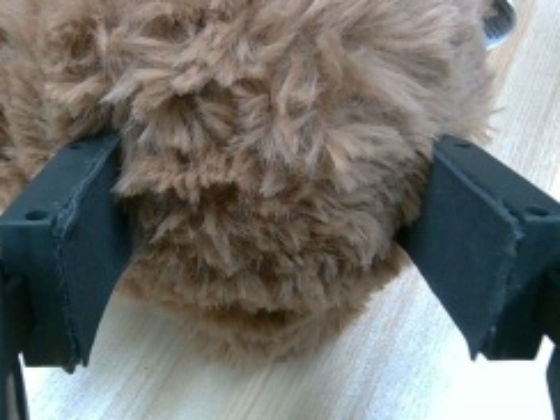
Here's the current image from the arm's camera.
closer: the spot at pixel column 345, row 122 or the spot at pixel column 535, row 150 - the spot at pixel column 345, row 122
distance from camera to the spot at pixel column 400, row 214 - 10.5 cm
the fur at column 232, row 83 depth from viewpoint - 8.9 cm
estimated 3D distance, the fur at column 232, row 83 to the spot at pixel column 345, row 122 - 2.2 cm
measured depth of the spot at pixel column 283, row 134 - 9.0 cm
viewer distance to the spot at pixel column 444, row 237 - 9.8 cm
